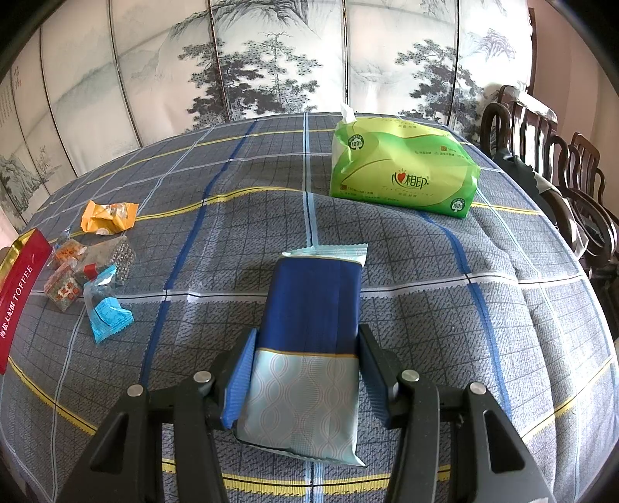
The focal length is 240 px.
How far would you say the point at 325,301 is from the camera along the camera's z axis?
11.9 centimetres

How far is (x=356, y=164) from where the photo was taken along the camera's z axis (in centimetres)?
17.7

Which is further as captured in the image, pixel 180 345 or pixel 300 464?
pixel 180 345

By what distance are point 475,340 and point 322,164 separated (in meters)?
0.23

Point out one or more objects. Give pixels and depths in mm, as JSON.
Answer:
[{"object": "blue packet", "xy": [310, 341], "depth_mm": 108}]

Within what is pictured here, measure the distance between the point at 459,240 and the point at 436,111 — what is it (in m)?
1.03

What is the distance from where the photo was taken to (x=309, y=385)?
0.10 meters

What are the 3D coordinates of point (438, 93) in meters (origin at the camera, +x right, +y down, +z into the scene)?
(0.586, -0.759, 0.708)

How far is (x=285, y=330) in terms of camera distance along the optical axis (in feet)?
0.36

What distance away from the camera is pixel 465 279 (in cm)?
13.9

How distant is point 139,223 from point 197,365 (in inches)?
7.44

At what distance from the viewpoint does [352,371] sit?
0.10m

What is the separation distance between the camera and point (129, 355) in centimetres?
11.7

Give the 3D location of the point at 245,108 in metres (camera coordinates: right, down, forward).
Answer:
(-0.237, -0.634, 0.777)

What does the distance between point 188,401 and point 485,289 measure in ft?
0.60

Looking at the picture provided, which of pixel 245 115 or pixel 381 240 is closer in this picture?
pixel 381 240

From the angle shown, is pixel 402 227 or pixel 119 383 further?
pixel 402 227

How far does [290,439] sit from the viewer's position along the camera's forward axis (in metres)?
0.08
